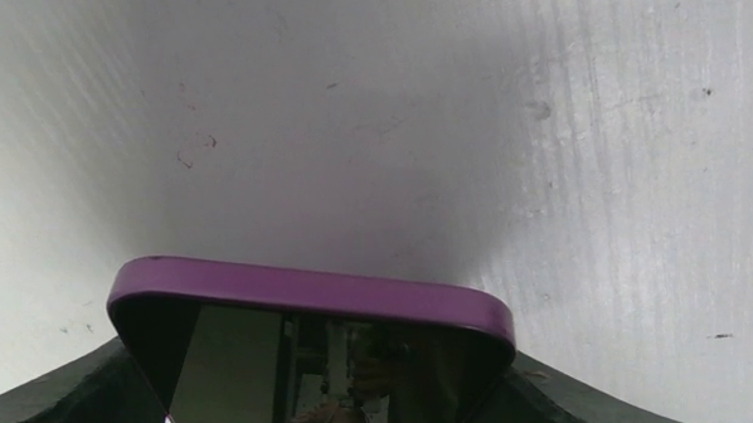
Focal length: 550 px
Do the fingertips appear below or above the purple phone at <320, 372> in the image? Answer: above
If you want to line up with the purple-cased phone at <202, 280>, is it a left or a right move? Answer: left
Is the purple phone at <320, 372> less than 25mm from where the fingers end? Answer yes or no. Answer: no
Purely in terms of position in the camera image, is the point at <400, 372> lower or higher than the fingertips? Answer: lower
